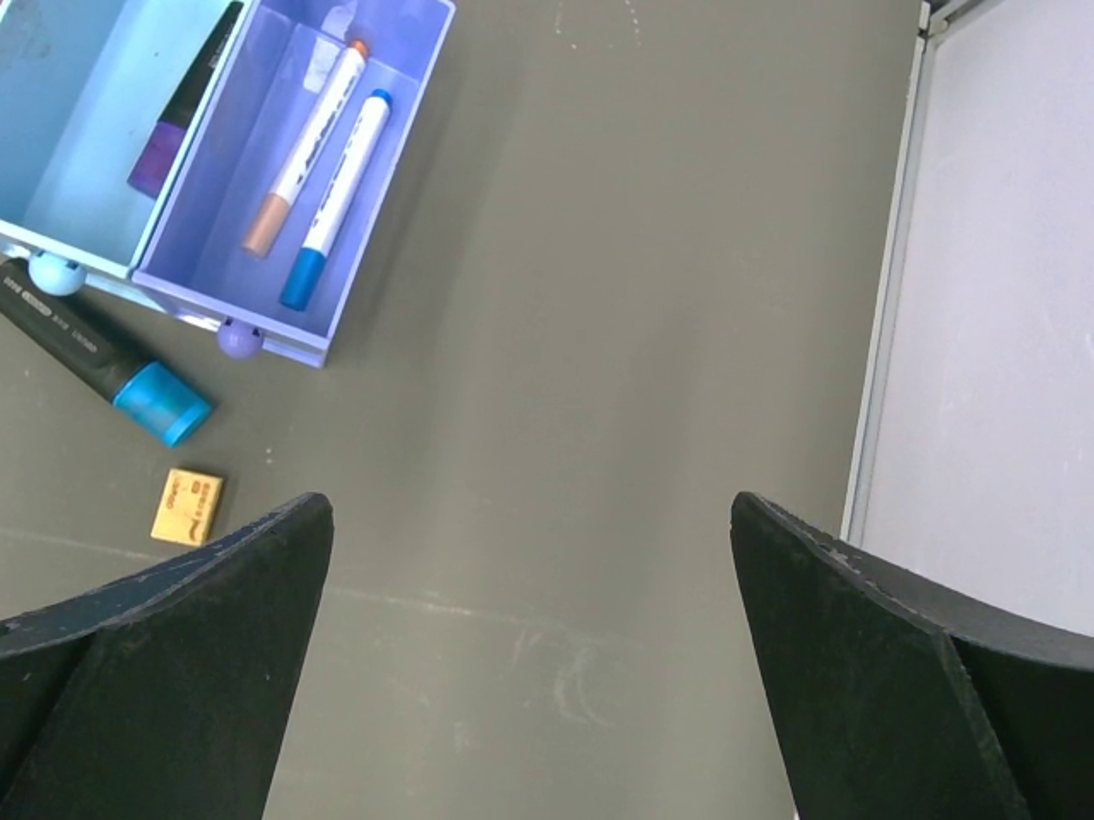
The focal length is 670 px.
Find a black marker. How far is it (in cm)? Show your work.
Position in the image: (70, 328)
Endpoints: (75, 375), (117, 325)
Size in pixels = √((117 − 75)² + (375 − 325)²) = 65 px
True size ≈ 2.8 cm
Distance from the camera = focal length × true size ÷ size in pixels = 670 × 2.8 ÷ 65 = 28.9 cm
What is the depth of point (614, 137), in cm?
39.7
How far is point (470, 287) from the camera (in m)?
0.366
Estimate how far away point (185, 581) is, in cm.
9.2
